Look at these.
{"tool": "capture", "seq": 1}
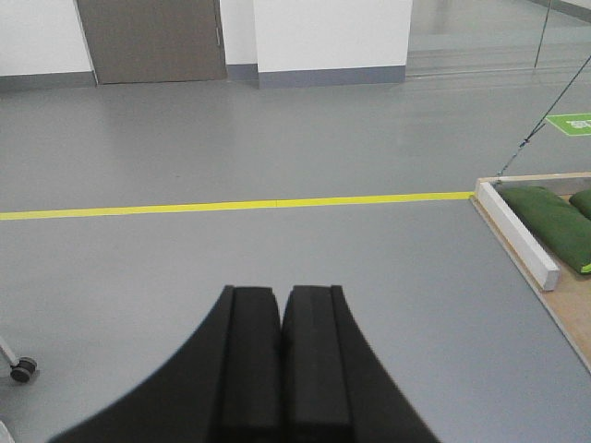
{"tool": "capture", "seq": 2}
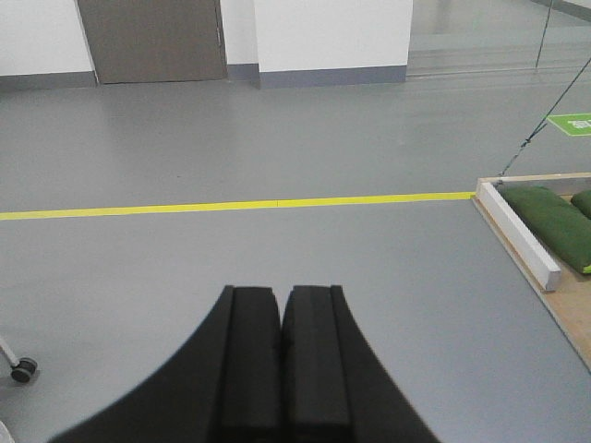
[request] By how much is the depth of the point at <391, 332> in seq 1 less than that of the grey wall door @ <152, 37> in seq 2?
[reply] 1.86 metres
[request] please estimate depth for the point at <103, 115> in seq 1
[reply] 2.76 metres
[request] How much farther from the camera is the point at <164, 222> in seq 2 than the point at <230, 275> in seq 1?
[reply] 0.27 metres
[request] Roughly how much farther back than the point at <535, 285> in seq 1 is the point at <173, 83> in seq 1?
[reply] 1.88 metres
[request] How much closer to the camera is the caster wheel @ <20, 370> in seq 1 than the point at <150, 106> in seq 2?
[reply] 1.72 metres
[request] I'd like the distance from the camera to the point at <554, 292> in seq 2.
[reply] 1.31 metres
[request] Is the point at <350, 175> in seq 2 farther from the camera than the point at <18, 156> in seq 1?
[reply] No
